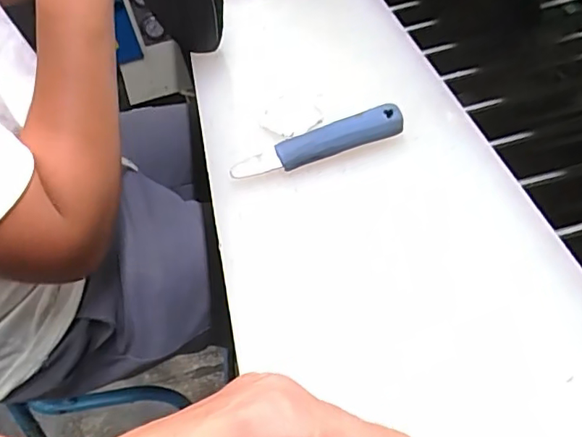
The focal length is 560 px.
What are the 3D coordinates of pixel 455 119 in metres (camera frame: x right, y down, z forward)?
(0.150, -0.090, 0.508)

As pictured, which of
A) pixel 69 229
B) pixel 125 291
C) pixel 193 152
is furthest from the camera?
pixel 193 152

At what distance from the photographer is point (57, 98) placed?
46.3 cm

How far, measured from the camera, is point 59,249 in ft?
1.44

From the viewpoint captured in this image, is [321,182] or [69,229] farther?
[321,182]

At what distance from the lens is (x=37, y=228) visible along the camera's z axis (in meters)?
0.42

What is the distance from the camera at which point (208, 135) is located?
0.53 meters

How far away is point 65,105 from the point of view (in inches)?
18.01

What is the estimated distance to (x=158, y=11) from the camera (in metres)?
0.66

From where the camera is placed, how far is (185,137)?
87.5cm

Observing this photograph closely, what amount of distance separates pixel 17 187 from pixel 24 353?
9.40 inches

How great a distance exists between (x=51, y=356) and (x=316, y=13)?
500 mm

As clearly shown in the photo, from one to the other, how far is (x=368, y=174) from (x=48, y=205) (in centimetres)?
26.5

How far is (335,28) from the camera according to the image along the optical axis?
65.1 centimetres

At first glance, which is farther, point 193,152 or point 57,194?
point 193,152

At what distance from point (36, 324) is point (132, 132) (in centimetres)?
43.1

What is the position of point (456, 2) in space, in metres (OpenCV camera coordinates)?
(0.218, -0.285, 0.736)

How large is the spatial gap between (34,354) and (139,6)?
124.9cm

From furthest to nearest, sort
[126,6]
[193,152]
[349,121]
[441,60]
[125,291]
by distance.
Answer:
[126,6] > [193,152] > [441,60] > [125,291] > [349,121]

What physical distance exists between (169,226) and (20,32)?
0.28 metres

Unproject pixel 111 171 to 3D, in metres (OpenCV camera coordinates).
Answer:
(-0.144, -0.038, 0.445)

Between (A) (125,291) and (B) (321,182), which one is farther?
(A) (125,291)

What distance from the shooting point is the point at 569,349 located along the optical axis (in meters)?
0.35
